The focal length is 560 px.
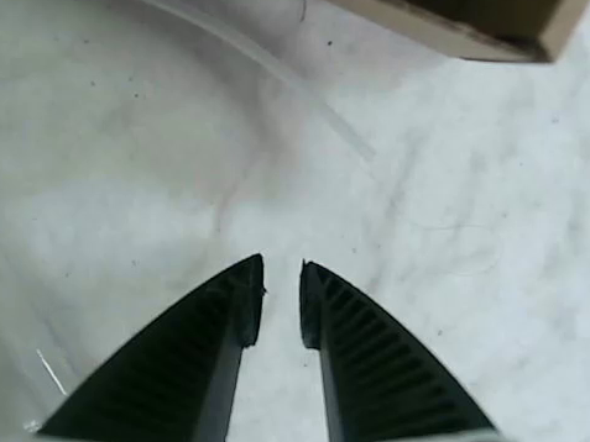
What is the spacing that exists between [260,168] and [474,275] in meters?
0.065

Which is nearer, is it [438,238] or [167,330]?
[167,330]

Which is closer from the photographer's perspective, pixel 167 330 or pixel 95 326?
pixel 167 330

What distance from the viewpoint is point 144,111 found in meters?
0.145

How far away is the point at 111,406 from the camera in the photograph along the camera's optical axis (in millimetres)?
89

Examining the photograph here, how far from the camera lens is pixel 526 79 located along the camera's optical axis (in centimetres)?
14.0

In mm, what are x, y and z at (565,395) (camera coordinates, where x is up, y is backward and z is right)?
(-50, -159, 78)

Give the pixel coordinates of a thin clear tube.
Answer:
[276, 72]

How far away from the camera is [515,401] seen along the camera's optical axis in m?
0.160

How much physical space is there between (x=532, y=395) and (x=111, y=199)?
13.0 centimetres

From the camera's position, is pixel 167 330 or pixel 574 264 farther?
pixel 574 264

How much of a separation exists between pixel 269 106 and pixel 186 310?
5.7cm

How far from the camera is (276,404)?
163 millimetres

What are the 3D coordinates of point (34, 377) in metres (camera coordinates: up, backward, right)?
(-0.045, -0.165, -0.076)

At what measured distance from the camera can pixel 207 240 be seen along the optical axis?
0.152 metres

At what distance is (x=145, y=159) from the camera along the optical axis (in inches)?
5.84

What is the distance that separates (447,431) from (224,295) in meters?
0.056

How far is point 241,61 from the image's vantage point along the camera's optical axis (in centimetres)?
14.0
